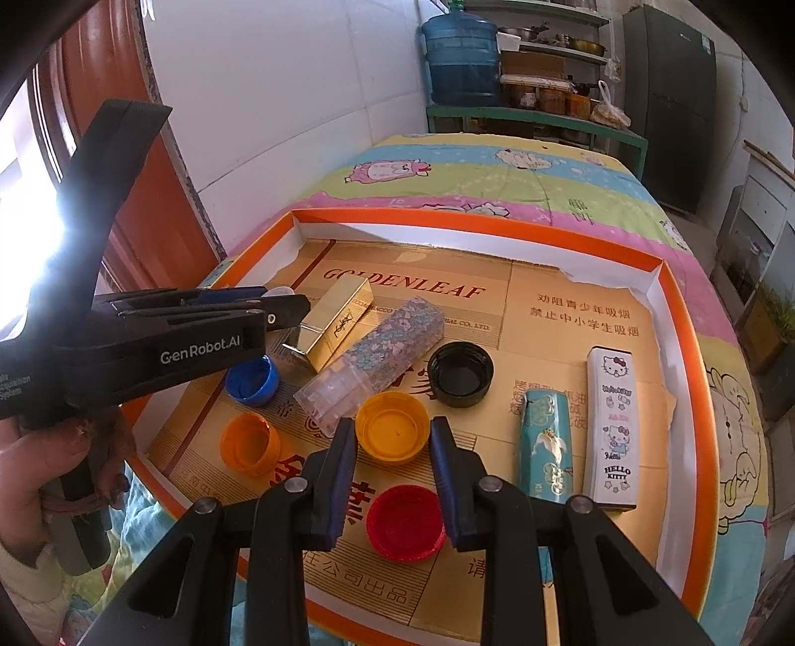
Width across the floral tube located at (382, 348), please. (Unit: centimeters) 2.5
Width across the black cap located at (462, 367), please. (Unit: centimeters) 3.0
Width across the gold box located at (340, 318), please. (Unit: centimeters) 2.5
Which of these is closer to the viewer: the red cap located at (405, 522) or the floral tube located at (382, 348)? red cap
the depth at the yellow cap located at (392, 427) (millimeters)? 124
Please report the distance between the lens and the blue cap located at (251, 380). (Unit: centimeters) 15.7
